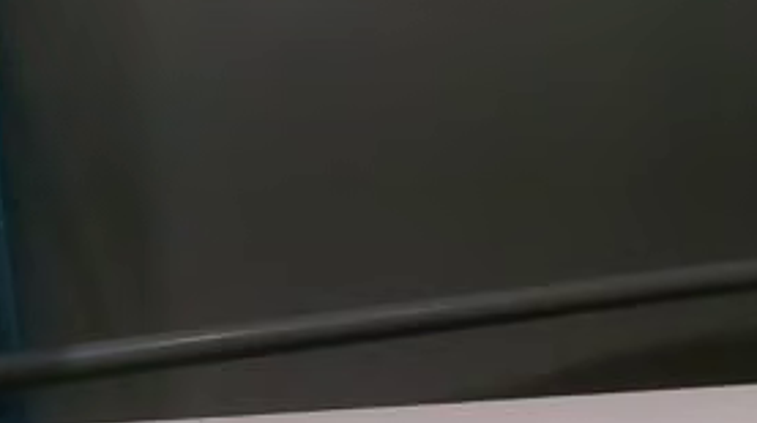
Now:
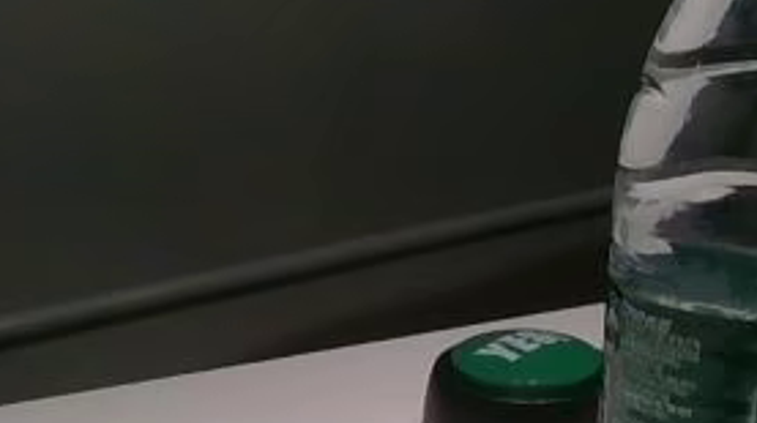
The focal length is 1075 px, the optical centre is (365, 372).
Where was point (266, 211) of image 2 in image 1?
[586, 230]
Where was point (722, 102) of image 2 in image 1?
out of view
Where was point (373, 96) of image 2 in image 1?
[714, 116]
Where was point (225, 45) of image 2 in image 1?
[565, 54]
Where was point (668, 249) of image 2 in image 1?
out of view
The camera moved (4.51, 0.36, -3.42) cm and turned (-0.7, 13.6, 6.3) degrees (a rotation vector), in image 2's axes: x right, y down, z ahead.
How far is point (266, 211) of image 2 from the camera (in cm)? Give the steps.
Same point in image 1: (586, 230)
Lens distortion: small
Corrected for the turn = (586, 230) rotated by (0.7, -13.6, -6.3) degrees = (311, 210)
Shift in x = 311 - 266 = 45 px
Pixels from centre = 311 - 365 = -54 px
Depth = (focal length * move right - pixels from centre * move ahead) / shift = (1075 * 4.51 - (-54) * (-3.42)) / 45 = (4848.25 - 184.68) / 45 = 4663.57 / 45 = 103.6 cm
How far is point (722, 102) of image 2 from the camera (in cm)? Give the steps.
Same point in image 1: out of view, so can't triangulate
Depth: about 24.0 cm
